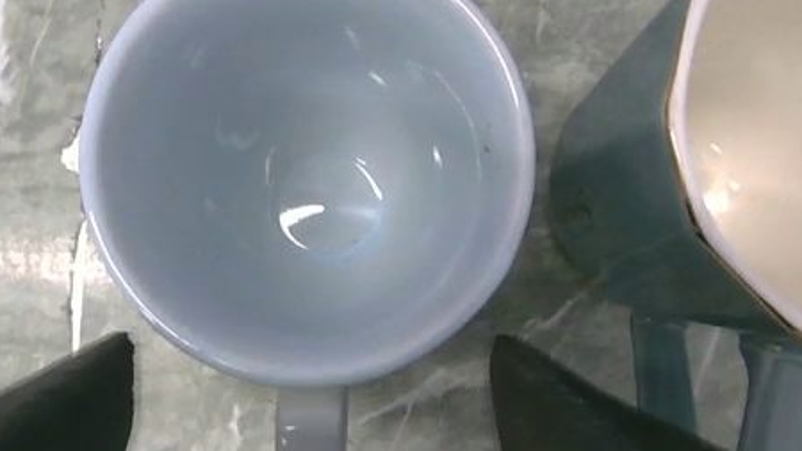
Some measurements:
Please say if the mug @ column 720, row 184 is on the left or right of the tool.
Right.
Measure the gap from the fingertips to the handle @ column 309, row 412. [mm]
Roughly 15 millimetres.
how far in front of the tool tip is the mug @ column 720, row 184, along the approach
[mm]
Roughly 75 millimetres.
